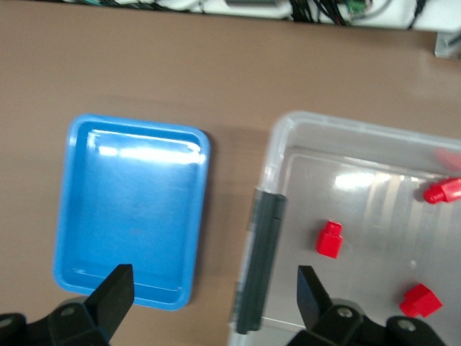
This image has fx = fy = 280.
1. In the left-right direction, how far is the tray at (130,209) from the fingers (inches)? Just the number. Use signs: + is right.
-7.3
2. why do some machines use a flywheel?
it stores spinning energy so the machine runs more smoothly.
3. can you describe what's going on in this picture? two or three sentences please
an empty blue tray sits on a brown surface next to a clear plastic bin with a dark grey handle or clip on its side. a few small red objects are lying in the clear bin, and two black gripper fingers poke in from the bottom edge. some cables and electronics are visible along the top.
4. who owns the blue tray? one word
unknown
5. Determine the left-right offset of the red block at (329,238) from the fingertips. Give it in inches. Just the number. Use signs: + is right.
+6.7
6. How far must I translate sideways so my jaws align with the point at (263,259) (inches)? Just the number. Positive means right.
+1.9
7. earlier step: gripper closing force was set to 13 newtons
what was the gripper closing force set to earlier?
13 newtons
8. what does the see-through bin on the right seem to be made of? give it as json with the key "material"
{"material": "plastic"}
